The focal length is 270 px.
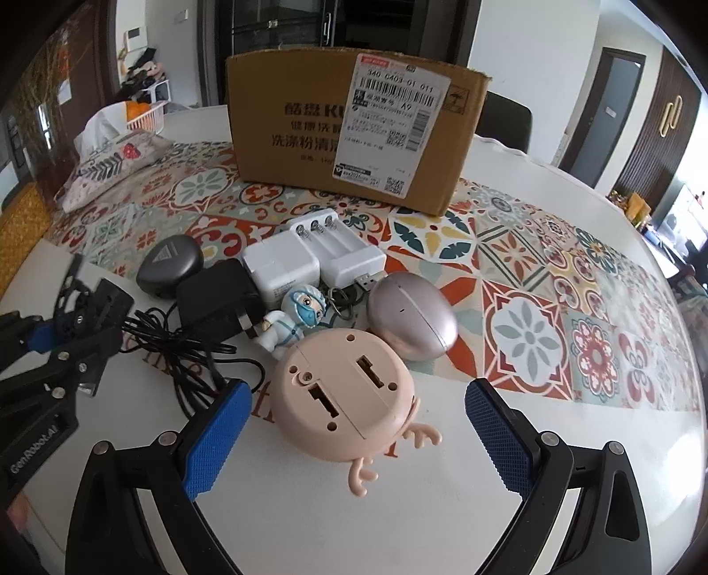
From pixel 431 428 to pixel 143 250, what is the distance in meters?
0.29

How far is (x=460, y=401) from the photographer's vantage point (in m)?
0.16

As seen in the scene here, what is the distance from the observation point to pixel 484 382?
102mm

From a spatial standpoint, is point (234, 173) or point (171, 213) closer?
point (171, 213)

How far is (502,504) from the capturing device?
0.12 metres

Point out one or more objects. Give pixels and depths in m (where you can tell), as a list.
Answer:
- white basket (148,117)
- bright patterned cloth (522,283): 0.222 m
- round white table (443,509): 0.116 m

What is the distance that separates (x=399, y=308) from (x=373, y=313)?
0.056 ft

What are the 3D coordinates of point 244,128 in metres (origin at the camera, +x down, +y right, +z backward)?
(-0.172, -0.110, -0.208)

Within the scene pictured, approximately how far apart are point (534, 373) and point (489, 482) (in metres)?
0.09

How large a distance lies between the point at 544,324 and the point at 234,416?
236mm

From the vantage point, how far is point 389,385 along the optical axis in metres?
0.12

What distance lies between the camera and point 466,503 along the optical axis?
0.12 metres

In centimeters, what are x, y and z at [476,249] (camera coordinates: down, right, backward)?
(-5.3, 11.4, -24.1)

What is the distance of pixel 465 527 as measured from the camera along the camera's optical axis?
0.356 ft

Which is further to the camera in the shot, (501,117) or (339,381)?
(501,117)

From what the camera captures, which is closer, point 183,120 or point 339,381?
point 339,381

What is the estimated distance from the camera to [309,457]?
0.13 meters

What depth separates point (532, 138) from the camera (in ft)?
3.38
